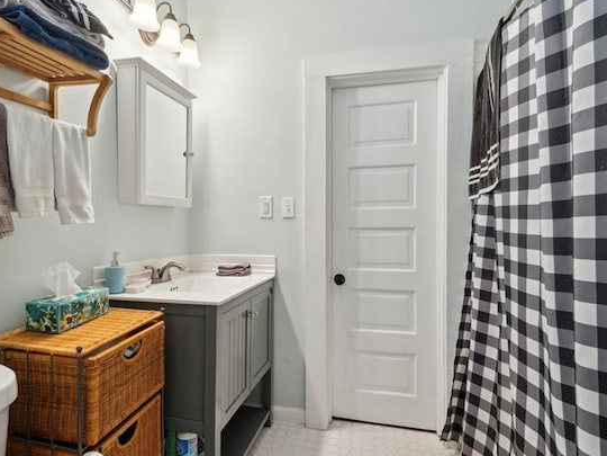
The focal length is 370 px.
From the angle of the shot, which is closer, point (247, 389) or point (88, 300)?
point (88, 300)

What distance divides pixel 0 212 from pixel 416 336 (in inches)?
76.6

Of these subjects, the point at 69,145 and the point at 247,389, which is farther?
the point at 247,389

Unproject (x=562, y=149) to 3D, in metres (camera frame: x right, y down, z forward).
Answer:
(0.61, -0.18, 0.91)

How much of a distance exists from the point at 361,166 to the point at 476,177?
0.60 m

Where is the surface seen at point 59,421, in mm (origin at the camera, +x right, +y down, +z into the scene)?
(-672, 531, 992)

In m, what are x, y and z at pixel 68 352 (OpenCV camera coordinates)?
(-0.64, 0.34, 0.98)

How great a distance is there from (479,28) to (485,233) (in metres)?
1.11

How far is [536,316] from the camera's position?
109cm

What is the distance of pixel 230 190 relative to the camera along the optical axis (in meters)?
2.22

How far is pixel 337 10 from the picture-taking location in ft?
6.87

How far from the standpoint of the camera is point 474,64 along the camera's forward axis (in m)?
1.97

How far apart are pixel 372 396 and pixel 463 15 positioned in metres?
2.12

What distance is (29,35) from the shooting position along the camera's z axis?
968 mm

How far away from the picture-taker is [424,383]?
2.11 m

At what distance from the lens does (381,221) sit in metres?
2.12

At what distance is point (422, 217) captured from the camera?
208 centimetres

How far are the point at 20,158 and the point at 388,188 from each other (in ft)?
5.50

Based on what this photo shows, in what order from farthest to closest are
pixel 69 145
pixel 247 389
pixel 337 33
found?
pixel 337 33, pixel 247 389, pixel 69 145

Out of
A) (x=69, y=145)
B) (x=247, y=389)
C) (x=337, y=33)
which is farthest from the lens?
(x=337, y=33)

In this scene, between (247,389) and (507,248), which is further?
(247,389)

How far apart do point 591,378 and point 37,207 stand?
4.54 feet

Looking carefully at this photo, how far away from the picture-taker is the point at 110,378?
3.49ft
